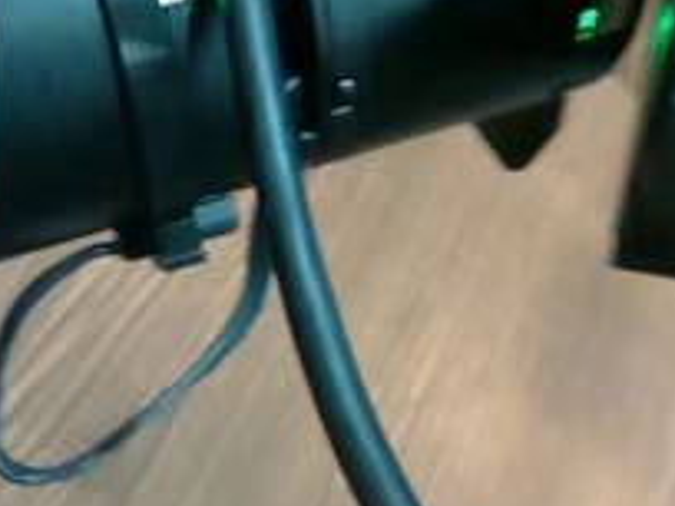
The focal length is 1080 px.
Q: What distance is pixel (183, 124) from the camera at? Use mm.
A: Measured from the camera, pixel (183, 124) is 135 mm away.
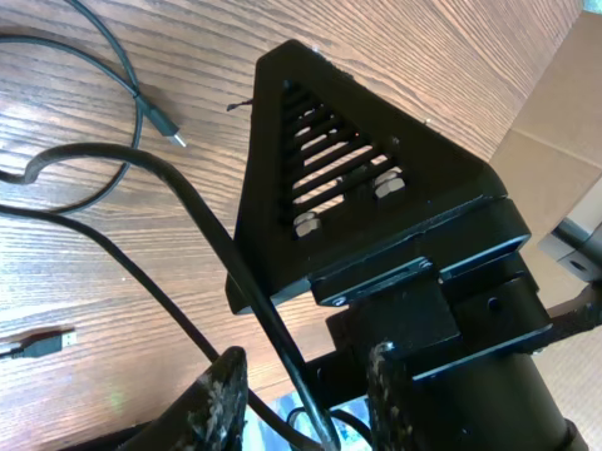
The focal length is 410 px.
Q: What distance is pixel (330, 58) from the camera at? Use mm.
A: Measured from the camera, pixel (330, 58) is 381 mm away.
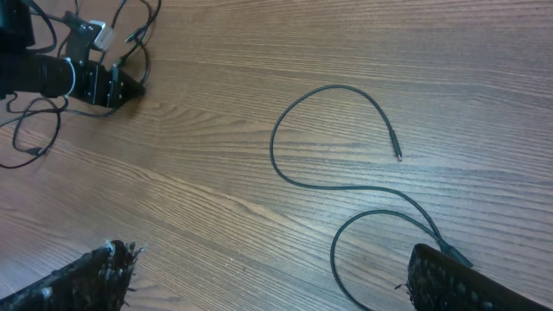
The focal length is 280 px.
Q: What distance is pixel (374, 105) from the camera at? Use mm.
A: Measured from the camera, pixel (374, 105) is 382 mm away.
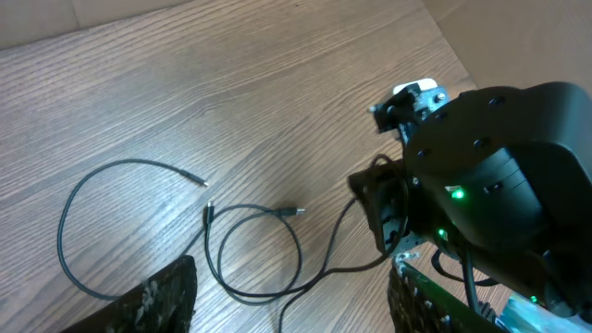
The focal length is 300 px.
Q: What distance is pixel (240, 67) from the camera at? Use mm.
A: Measured from the camera, pixel (240, 67) is 487 mm away.
